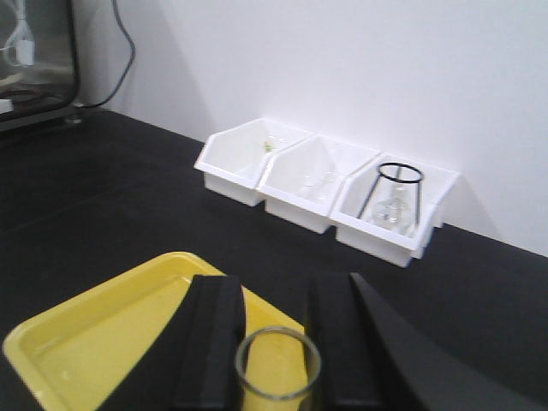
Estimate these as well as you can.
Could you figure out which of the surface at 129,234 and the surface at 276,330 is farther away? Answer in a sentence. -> Between the surface at 129,234 and the surface at 276,330, the one lying at greater depth is the surface at 129,234.
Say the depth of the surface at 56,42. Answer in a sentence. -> From the lens, the surface at 56,42 is about 43.0 in away.
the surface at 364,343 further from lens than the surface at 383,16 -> no
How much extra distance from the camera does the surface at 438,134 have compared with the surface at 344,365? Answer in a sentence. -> With the surface at 344,365 set to zero depth, the surface at 438,134 sits at 29.0 in.
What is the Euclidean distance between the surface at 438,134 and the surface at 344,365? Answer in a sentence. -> The distance from the surface at 438,134 to the surface at 344,365 is 31.8 in.
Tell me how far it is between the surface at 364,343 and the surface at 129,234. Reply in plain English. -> Straight-line distance, the surface at 364,343 to the surface at 129,234: 27.9 in.
